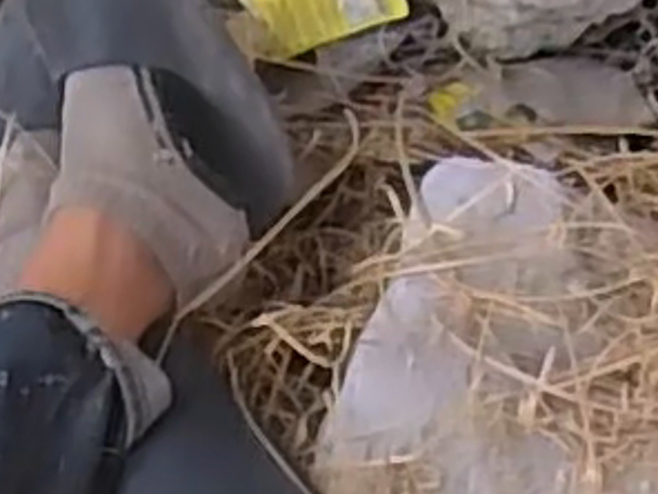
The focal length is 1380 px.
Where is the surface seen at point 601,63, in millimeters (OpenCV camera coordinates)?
(214, -144, 1096)

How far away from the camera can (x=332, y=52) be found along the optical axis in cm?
108.7

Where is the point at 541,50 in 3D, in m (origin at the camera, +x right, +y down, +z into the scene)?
(0.168, -0.156, 1.102)

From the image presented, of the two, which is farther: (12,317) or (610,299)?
(610,299)

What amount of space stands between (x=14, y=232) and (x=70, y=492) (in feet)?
0.758

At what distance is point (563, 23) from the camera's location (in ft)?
3.464

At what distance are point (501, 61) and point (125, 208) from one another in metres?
0.427

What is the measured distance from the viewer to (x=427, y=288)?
82.6cm

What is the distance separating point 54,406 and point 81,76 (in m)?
0.220

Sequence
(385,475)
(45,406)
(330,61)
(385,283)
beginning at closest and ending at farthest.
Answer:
1. (45,406)
2. (385,475)
3. (385,283)
4. (330,61)

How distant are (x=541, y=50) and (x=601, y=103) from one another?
0.082m

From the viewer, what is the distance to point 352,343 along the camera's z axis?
2.670 ft

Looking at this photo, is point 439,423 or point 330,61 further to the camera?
point 330,61

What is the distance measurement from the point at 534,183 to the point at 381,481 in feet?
0.774

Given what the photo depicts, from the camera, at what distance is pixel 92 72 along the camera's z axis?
800 mm

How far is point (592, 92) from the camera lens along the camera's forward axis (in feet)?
3.469

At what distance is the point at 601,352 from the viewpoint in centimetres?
77.6

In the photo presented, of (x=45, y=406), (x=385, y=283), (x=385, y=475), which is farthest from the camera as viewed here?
(x=385, y=283)

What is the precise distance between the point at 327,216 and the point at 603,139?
222 mm

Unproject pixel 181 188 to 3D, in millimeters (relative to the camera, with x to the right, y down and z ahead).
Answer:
(-84, -34, 784)

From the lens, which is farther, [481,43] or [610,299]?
[481,43]

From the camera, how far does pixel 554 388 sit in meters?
0.766

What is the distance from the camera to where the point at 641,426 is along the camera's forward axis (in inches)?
29.76
